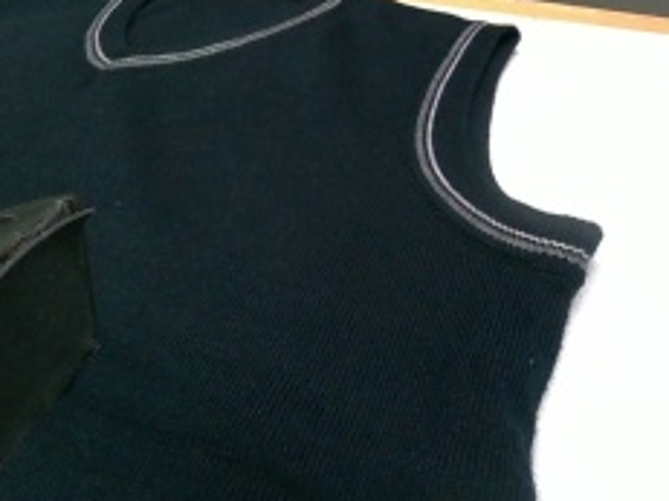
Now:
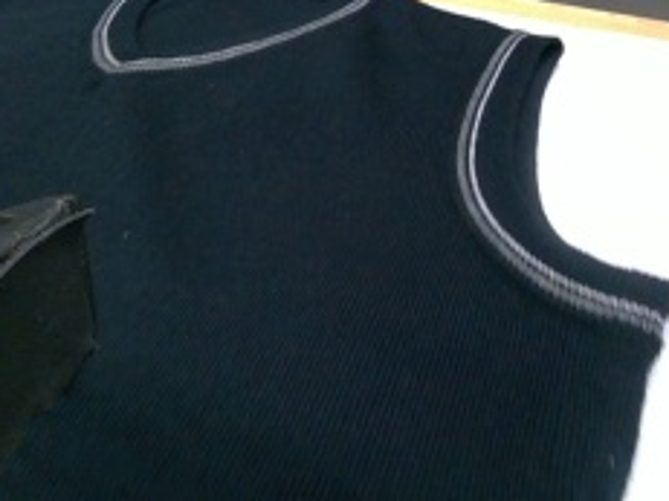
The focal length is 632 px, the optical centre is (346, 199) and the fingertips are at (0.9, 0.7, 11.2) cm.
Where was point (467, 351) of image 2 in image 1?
[417, 285]
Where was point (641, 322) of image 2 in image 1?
[567, 256]
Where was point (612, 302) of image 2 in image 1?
[543, 241]
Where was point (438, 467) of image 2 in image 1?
[385, 373]
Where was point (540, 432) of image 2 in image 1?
[473, 343]
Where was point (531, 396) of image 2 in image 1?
[467, 316]
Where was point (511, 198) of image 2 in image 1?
[462, 162]
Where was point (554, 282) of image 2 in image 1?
[495, 228]
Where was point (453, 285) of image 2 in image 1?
[406, 234]
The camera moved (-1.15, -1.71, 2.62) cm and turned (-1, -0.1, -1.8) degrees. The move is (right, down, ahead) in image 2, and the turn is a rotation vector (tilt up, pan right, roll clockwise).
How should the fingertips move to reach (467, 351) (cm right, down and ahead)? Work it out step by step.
Same point in image 1: (417, 285)
Lens distortion: small
With the camera's turn undone = (417, 285) rotated by (1, 0.1, 1.8) degrees = (415, 276)
Disparity in y = 276 - 351 = -75 px
Pixels from centre = 276 - 199 = 77 px
Depth = (focal length * move down - pixels from centre * move ahead) / disparity = (632 * (-1.71) - 77 * 2.62) / (-75) = (-1080.72 - 201.74) / (-75) = -1282.46 / (-75) = 17.1 cm
Right of the camera = (x - centre x) * depth / focal length = (467 - 346) * 17.1 / 632 = 3.3 cm
Down from the camera = (y - centre y) * depth / focal length = (351 - 199) * 17.1 / 632 = 4.1 cm
From the fingertips = (right, down, depth) - fingertips = (3.3, 4.1, 17.1) - (0.9, 0.7, 11.2) = (2.4, 3.4, 5.9) cm
Between the fingers? no
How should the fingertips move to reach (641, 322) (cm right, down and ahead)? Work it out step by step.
Same point in image 1: (567, 256)
Lens distortion: small
With the camera's turn undone = (567, 256) rotated by (1, 0.1, 1.8) degrees = (566, 252)
Disparity in x = 566 - 641 = -75 px
Pixels from centre = 566 - 346 = 220 px
Depth = (focal length * move right - pixels from centre * move ahead) / disparity = (632 * (-1.15) - 220 * 2.62) / (-75) = (-726.8 - 576.4) / (-75) = -1303.2 / (-75) = 17.4 cm
Right of the camera = (x - centre x) * depth / focal length = (641 - 346) * 17.4 / 632 = 8.1 cm
Down from the camera = (y - centre y) * depth / focal length = (322 - 199) * 17.4 / 632 = 3.4 cm
From the fingertips = (right, down, depth) - fingertips = (8.1, 3.4, 17.4) - (0.9, 0.7, 11.2) = (7.2, 2.7, 6.2) cm
Between the fingers? no
